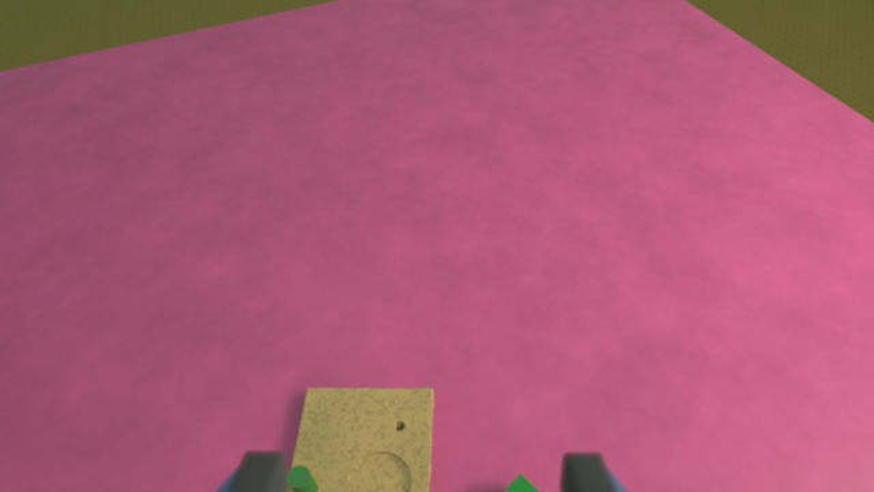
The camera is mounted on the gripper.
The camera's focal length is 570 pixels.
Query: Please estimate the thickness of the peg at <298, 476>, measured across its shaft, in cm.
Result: About 1.6 centimetres
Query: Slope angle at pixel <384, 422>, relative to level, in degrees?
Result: About 0°
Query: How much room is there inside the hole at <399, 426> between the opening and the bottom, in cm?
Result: About 0.8 centimetres
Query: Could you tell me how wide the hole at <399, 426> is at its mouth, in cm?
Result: About 0.9 centimetres
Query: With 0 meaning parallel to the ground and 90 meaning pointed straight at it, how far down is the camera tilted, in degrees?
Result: About 48°
